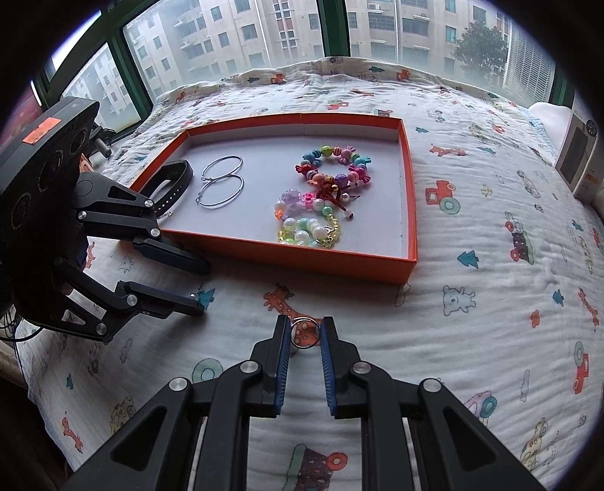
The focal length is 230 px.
**Checking: how far is the spot at pixel (176, 278) from my camera right now? Answer in millimetres. Digits only.**
169

**Please tell me whether the spot at pixel (268, 140) or the spot at pixel (306, 178) is farther from the camera.**
spot at pixel (268, 140)

**Report the depth value at the spot at pixel (328, 204). Answer in millimetres. Digits only.**
184

**For the spot at pixel (191, 280) and the spot at pixel (258, 107), whose distance to the camera is larger?**
spot at pixel (258, 107)

**So how far away from us is the spot at pixel (500, 222) in this picture? Answer in millimetres. Digits only.**
153

